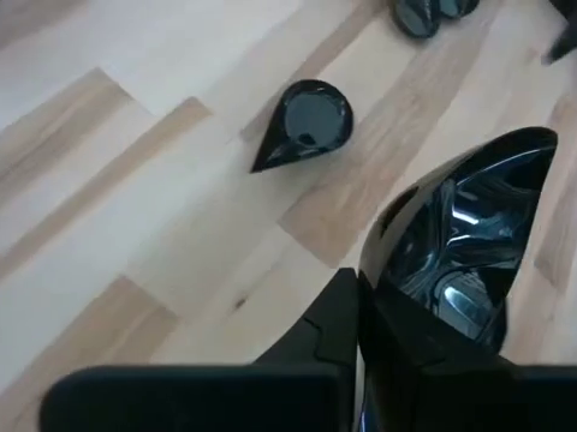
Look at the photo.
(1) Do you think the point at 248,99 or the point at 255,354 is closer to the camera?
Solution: The point at 255,354, by the look of it.
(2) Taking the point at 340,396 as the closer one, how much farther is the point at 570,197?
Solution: The point at 570,197 sits 29.4 centimeters further back.
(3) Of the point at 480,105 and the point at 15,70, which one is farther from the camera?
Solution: The point at 480,105 is further away.
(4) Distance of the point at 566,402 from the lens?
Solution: It's roughly 3.4 centimeters from the lens.
